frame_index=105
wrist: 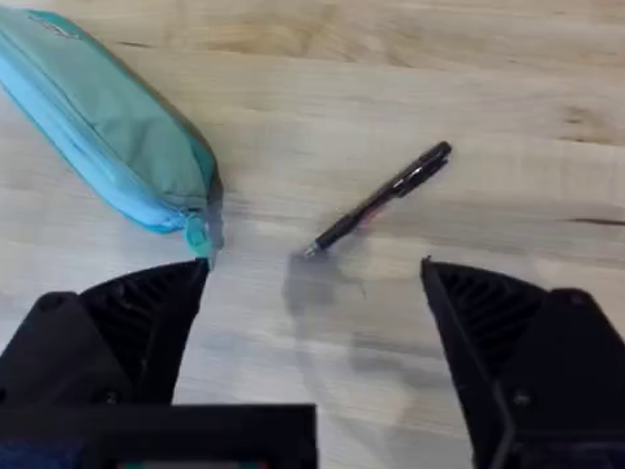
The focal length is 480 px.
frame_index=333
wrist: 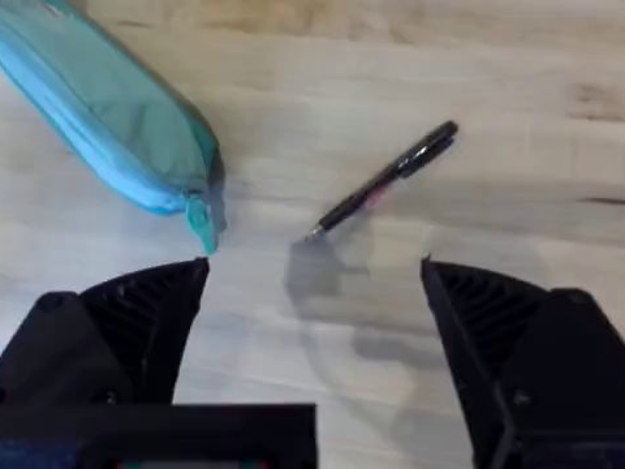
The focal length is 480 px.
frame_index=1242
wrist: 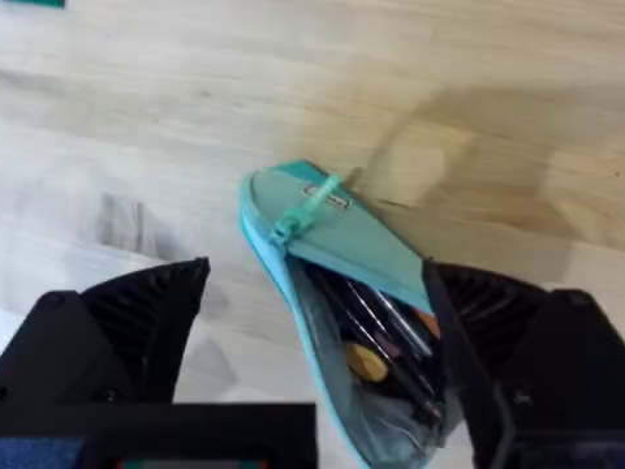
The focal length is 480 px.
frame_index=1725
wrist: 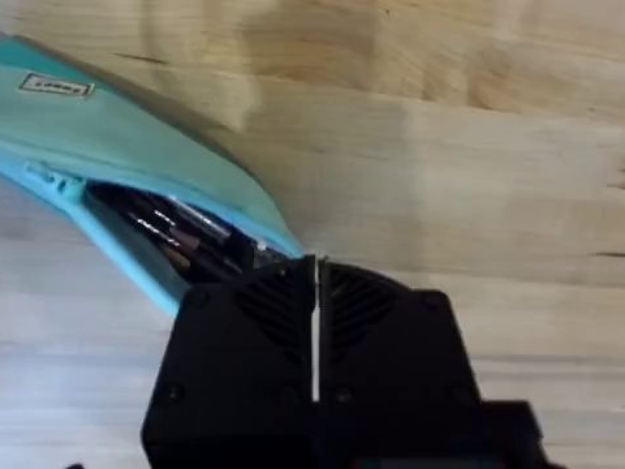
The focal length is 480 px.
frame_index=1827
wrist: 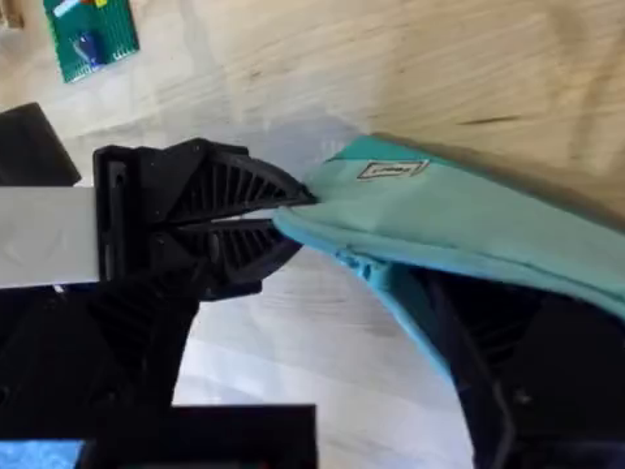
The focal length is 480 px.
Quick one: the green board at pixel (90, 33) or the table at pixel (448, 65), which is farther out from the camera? The green board.
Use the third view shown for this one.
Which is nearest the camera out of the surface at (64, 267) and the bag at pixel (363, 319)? The bag at pixel (363, 319).
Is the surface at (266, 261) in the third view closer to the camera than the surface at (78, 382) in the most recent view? No.
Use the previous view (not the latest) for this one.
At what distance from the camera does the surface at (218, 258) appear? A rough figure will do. 0.32 m.
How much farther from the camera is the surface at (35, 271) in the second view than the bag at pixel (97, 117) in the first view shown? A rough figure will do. 0.10 m.
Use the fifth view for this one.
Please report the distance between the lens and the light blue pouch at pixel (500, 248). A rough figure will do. 0.20 m.
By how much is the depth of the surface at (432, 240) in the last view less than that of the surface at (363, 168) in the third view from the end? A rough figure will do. 0.17 m.
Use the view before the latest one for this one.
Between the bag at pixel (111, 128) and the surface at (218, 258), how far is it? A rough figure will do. 0.11 m.
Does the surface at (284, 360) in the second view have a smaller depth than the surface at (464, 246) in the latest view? No.
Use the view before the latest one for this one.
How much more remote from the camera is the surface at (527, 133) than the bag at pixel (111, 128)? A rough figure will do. 0.10 m.
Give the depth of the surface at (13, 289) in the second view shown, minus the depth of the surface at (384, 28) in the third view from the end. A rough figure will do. 0.07 m.
